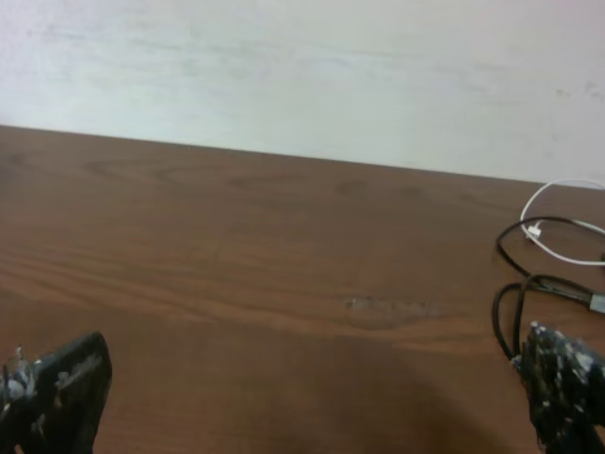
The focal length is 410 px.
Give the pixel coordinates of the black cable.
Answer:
(604, 303)

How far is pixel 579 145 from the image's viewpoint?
0.566 metres

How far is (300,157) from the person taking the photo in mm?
618

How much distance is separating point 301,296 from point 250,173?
0.823 feet

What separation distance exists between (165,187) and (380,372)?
35.0 centimetres

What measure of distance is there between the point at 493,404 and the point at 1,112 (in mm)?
755

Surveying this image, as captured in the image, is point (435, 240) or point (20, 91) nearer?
point (435, 240)

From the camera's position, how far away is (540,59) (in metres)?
0.517

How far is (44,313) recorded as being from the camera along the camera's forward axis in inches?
12.82

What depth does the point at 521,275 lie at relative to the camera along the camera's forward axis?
0.406 meters

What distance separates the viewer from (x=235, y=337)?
318mm

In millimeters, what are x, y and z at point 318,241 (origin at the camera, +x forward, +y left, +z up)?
(434, -17, -15)

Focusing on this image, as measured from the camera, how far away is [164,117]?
60.8 cm

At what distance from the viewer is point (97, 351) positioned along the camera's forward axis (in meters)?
0.089

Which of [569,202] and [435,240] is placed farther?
[569,202]

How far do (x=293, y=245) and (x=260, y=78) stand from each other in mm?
267

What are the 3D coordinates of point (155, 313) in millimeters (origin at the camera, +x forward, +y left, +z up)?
(333, 119, -70)

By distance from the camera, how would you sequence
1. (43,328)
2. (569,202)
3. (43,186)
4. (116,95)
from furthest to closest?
(116,95) > (569,202) > (43,186) > (43,328)
